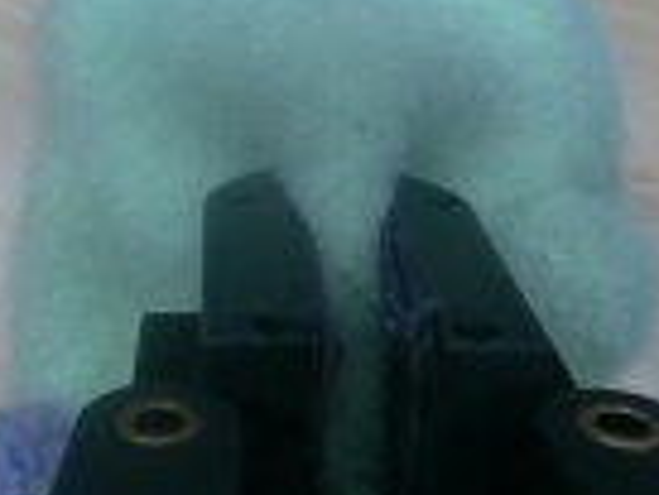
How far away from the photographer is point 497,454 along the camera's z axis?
0.08 m

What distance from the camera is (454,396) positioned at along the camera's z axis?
7.3cm

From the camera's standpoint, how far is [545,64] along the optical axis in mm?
89

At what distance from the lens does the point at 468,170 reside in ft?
0.30
